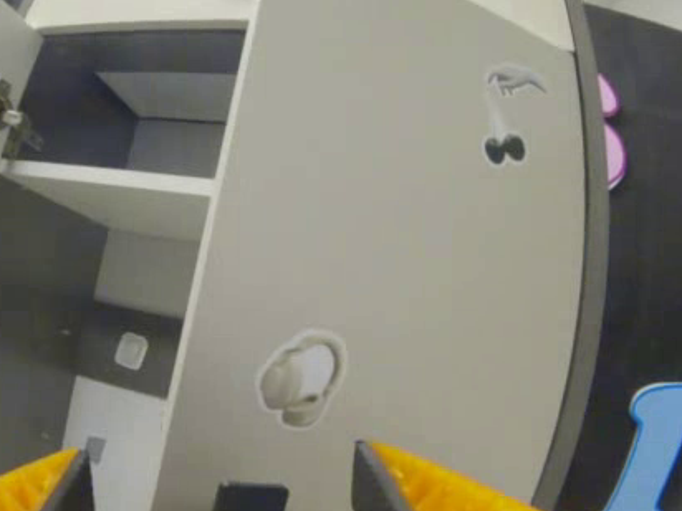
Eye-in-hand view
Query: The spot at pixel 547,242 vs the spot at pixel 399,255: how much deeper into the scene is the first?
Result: Roughly 55 millimeters.
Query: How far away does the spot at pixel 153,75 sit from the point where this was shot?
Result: 530 millimeters or so.
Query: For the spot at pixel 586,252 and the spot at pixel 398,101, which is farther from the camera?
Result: The spot at pixel 586,252.
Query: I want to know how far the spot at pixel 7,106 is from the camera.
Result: 384 millimeters.
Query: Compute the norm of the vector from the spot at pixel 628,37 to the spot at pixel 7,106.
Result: roughly 912 millimeters
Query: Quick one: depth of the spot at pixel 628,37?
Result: Somewhere near 741 millimeters.
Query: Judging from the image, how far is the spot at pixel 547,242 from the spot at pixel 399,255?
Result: Approximately 120 millimeters.
